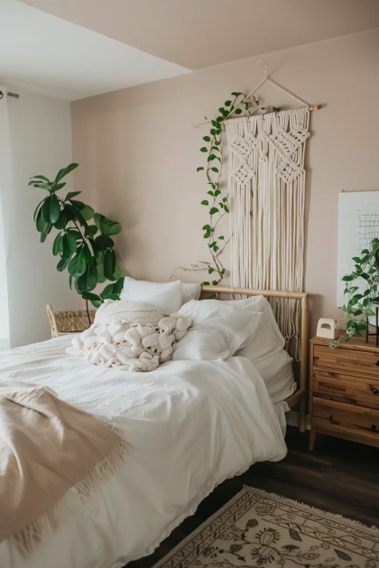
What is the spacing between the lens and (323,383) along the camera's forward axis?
3006 millimetres

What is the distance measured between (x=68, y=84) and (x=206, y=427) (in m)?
3.08

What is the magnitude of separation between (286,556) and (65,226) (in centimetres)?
283

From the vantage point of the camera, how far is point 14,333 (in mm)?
4324

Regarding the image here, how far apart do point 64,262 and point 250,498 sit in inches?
94.9

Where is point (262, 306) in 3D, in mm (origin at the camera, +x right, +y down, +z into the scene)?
(473, 144, 3348)

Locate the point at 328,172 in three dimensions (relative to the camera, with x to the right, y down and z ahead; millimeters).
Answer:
(864, -696, 3217)

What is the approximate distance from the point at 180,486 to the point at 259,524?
1.77 ft

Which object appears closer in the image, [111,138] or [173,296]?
[173,296]

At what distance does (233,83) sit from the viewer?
355 centimetres

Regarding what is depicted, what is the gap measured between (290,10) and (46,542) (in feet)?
8.40

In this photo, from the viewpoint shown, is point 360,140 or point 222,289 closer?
point 360,140

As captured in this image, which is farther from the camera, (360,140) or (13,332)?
(13,332)

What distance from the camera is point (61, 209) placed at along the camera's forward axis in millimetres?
4352

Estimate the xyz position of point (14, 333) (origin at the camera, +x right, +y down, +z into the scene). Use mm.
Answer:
(-1464, 412, 4328)

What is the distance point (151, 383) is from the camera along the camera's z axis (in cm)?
254

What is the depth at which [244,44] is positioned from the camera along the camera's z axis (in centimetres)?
315

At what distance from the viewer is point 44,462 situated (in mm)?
1708

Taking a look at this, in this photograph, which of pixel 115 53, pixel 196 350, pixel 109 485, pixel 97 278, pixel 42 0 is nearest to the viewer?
pixel 109 485

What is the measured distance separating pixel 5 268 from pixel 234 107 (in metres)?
2.14

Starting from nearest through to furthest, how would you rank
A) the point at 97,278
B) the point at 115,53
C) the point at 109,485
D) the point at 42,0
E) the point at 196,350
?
the point at 109,485 → the point at 42,0 → the point at 196,350 → the point at 115,53 → the point at 97,278

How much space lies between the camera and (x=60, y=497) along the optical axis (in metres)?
1.67

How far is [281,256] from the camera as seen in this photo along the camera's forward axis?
136 inches
